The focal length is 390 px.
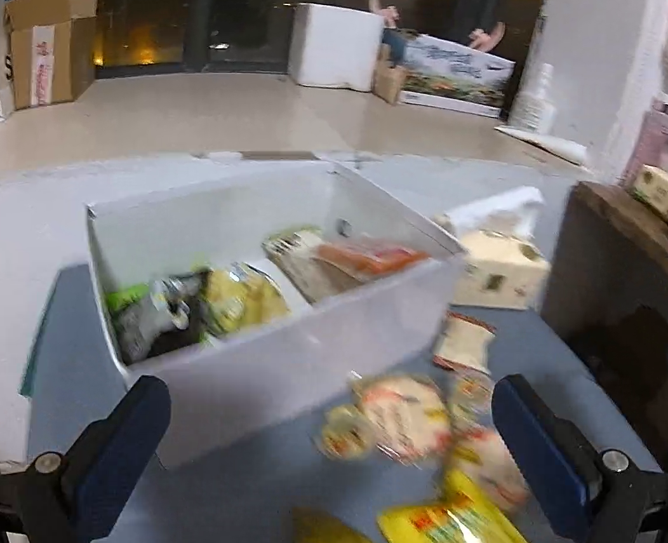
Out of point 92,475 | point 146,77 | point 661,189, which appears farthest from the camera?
point 146,77

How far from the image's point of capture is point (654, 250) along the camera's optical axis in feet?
1.598

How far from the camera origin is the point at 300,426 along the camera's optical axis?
0.303 metres

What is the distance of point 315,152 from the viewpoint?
0.446 m

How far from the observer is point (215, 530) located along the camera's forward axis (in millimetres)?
219

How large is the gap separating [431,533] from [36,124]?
70.6cm

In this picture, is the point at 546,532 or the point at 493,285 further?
the point at 493,285

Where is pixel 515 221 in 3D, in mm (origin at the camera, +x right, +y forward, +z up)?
(216, 427, 58)

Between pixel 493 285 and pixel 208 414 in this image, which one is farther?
pixel 493 285

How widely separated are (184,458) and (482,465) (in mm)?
231

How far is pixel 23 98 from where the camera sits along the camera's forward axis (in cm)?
48.8

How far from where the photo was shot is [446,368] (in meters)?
0.376

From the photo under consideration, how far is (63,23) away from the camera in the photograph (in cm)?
44.3

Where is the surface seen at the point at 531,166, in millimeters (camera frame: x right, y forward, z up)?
(336, 588, 178)

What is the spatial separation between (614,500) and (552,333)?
1.481 ft

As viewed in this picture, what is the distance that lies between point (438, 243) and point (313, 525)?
0.263 metres

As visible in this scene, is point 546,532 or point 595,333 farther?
point 595,333

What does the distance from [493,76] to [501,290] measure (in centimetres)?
61.4

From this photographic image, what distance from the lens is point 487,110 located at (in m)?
0.841

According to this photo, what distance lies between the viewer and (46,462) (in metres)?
0.061

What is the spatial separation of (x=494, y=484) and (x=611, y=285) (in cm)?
100.6

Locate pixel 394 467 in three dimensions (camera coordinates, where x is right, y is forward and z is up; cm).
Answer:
(4.8, 28.3, -15.7)

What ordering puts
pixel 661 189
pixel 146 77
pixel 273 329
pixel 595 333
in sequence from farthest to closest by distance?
pixel 595 333 > pixel 146 77 > pixel 661 189 > pixel 273 329
